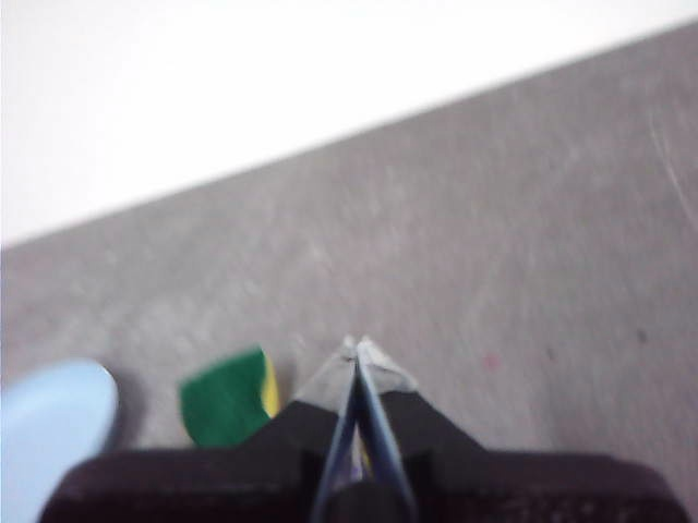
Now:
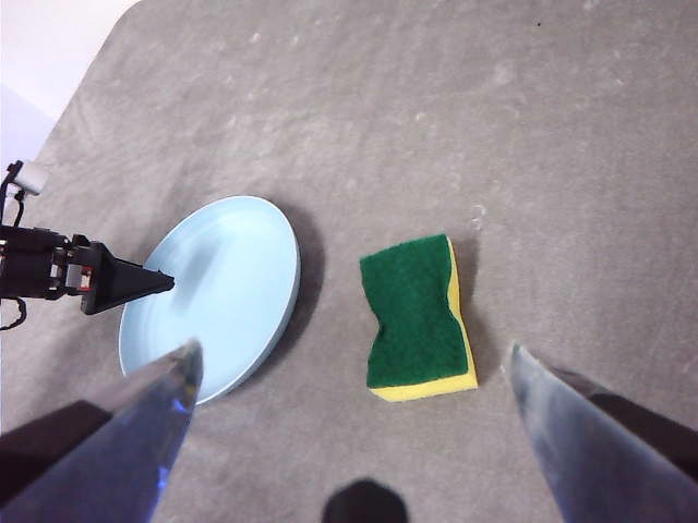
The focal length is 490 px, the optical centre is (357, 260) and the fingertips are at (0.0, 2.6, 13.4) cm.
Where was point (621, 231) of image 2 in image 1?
[406, 337]
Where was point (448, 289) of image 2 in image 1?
[261, 389]
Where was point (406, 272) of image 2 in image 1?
[223, 385]
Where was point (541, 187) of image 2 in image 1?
[347, 317]
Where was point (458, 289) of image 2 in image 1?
[275, 393]
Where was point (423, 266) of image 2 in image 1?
[240, 376]
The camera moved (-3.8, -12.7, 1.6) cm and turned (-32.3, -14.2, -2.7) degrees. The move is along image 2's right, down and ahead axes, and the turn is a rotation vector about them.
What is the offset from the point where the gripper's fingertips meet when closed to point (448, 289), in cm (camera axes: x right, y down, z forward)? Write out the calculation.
Match in image 1: (261, 389)
Lens distortion: small
Without the rotation = (261, 389) rotated by (32.3, 14.2, 2.7) degrees = (387, 102)
Parallax in y = 102 − 289 = -187 px
Pixels from centre = 102 − 260 = -158 px
Depth = (focal length × move down − pixels from centre × move ahead) / parallax = (490 × (-12.7) − (-158) × 1.6) / (-187) = (-6223 − (-252.8)) / (-187) = -5970.2 / (-187) = 31.9 cm
Right of the camera = (x − centre x) × depth / focal length = (448 − 357) × 31.9 / 490 = 5.9 cm
Down from the camera = (y − centre y) × depth / focal length = (289 − 260) × 31.9 / 490 = 1.9 cm
Offset = (right, down, depth) − fingertips = (5.9, 1.9, 31.9) − (0.0, 2.6, 13.4) = (5.9, -0.7, 18.5) cm
Between the fingers? no
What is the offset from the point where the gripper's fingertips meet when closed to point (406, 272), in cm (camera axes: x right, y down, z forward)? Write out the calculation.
Match in image 1: (223, 385)
Lens distortion: small
Without the rotation = (223, 385) rotated by (32.3, 14.2, 2.7) degrees = (350, 96)
Parallax in y = 96 − 272 = -176 px
Pixels from centre = 96 − 260 = -164 px
Depth = (focal length × move down − pixels from centre × move ahead) / parallax = (490 × (-12.7) − (-164) × 1.6) / (-176) = (-6223 − (-262.4)) / (-176) = -5960.6 / (-176) = 33.9 cm
Right of the camera = (x − centre x) × depth / focal length = (406 − 357) × 33.9 / 490 = 3.4 cm
Down from the camera = (y − centre y) × depth / focal length = (272 − 260) × 33.9 / 490 = 0.8 cm
Offset = (right, down, depth) − fingertips = (3.4, 0.8, 33.9) − (0.0, 2.6, 13.4) = (3.4, -1.8, 20.5) cm
Between the fingers? no
